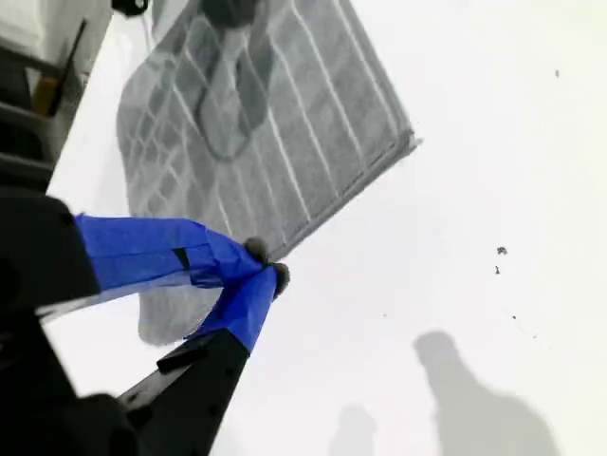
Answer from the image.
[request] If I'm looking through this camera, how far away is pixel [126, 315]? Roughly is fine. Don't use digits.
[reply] forty-four centimetres
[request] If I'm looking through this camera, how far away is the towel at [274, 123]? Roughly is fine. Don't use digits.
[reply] thirty centimetres
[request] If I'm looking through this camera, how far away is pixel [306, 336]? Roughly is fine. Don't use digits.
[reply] twenty-six centimetres
